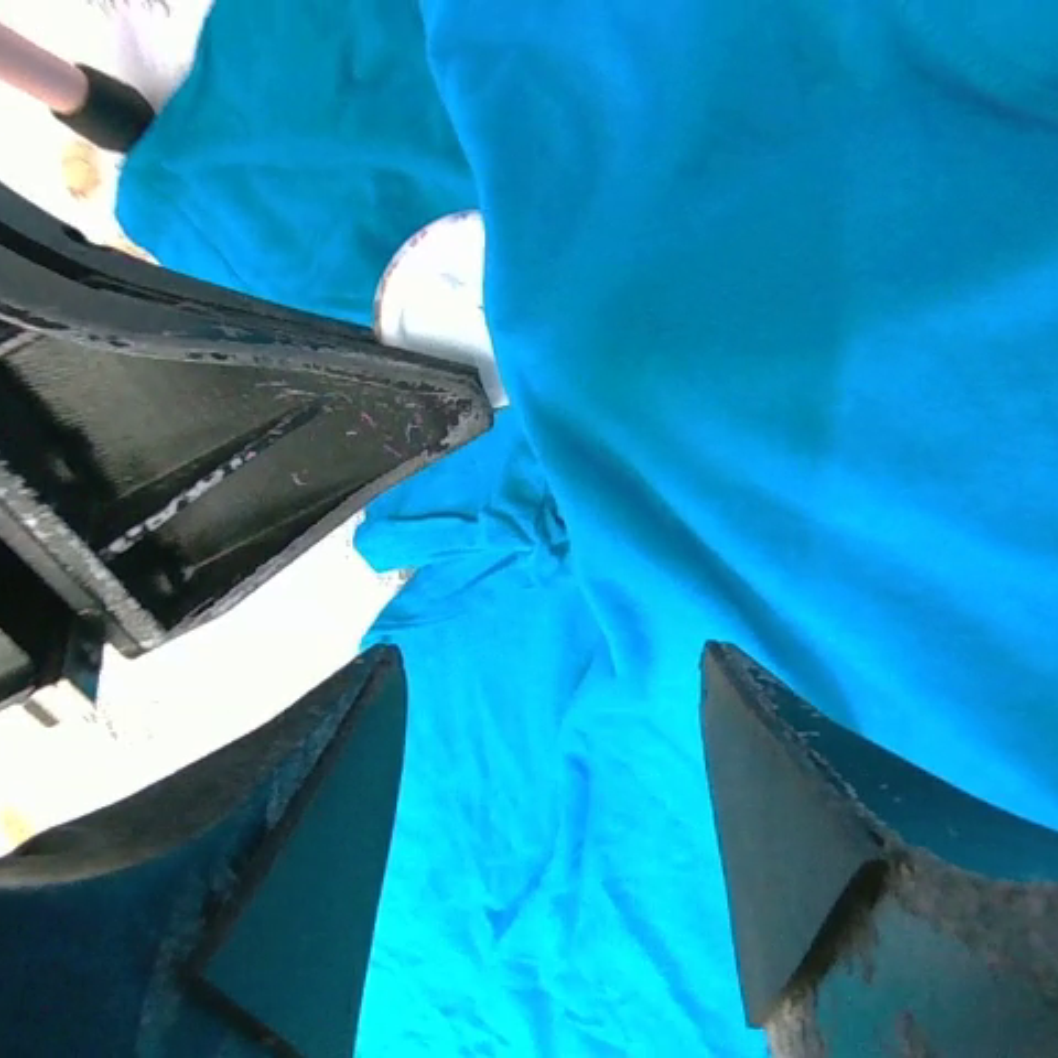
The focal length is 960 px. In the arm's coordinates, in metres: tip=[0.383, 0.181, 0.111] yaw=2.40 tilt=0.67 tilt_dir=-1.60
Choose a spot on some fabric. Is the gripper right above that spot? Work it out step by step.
Fabric: at (984, 281)
Spot straight below the gripper: (752, 467)
Offset right in the picture ≈ 0.046 m
Offset up in the picture ≈ 0.048 m
Picture right, in the arm's axes = (cos(yaw), sin(yaw)) = (cos(2.40), sin(2.40)) = (-0.737, 0.675)
Picture up, in the arm's axes = (-sin(yaw), cos(yaw)) = (-0.675, -0.737)
Move = offset right × picture right + offset up × picture up = 0.046 × (-0.737, 0.675) + 0.048 × (-0.675, -0.737) = (-0.066, -0.004) m
Goal = tip + move = (0.383, 0.181) + (-0.066, -0.004) = (0.317, 0.177) m
Length of the move = √((-0.066)² + (-0.004)²) = 0.066 m
Lined up (within 0.02 m)? 0.066 ≥ 0.02, so no
